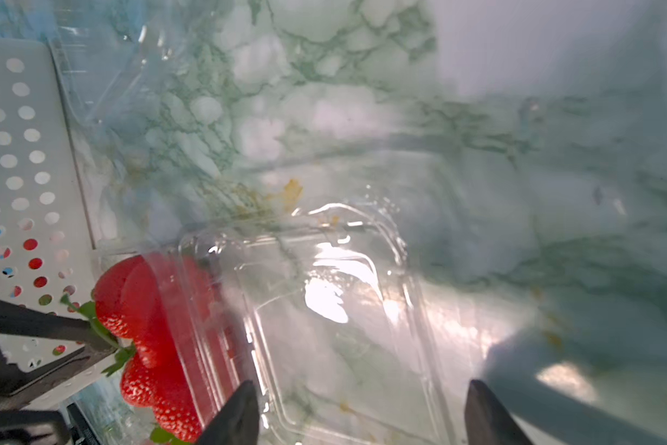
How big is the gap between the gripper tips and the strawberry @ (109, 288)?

131 mm

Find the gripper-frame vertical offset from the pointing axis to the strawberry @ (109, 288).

22 mm down

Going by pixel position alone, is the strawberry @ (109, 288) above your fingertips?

yes

